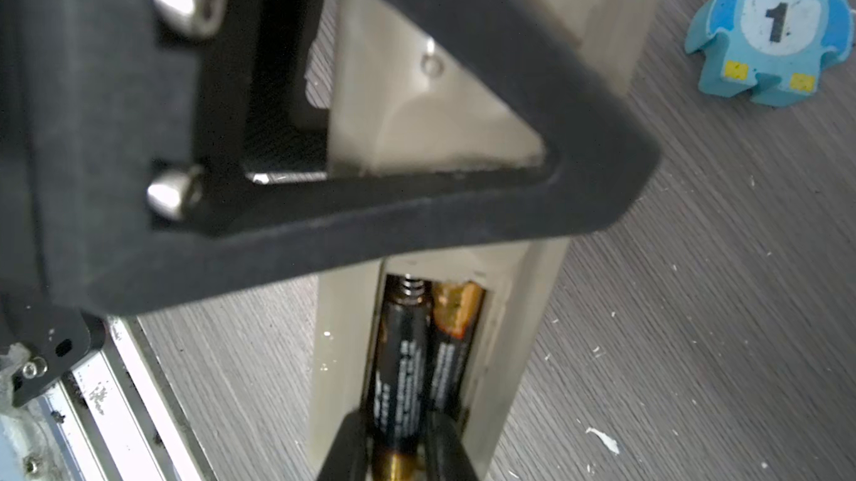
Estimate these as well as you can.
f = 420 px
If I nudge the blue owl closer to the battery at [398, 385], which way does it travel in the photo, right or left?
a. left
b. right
a. left
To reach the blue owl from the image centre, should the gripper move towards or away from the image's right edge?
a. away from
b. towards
b. towards
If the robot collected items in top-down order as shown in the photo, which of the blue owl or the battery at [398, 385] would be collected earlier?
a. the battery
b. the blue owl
b. the blue owl
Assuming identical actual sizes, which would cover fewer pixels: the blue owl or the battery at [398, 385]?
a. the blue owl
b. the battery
a. the blue owl
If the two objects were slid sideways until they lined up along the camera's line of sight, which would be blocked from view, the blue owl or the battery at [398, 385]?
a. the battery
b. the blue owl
b. the blue owl
